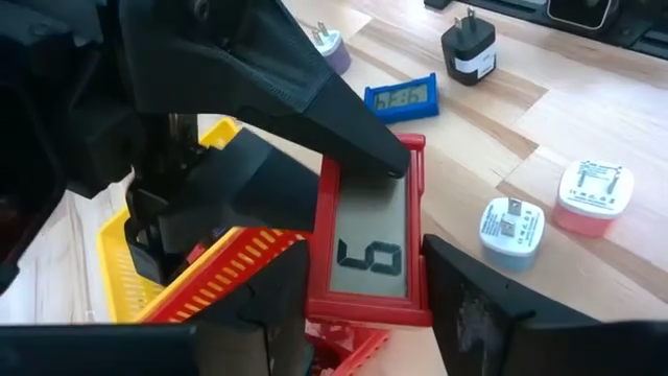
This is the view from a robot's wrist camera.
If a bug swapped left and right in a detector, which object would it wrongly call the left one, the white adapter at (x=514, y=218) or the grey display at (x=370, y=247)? the white adapter
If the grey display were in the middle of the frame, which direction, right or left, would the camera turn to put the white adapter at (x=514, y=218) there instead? right
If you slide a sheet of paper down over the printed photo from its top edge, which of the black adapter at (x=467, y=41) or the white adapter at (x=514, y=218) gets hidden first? the black adapter
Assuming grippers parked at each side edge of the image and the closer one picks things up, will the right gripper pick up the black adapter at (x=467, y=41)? yes
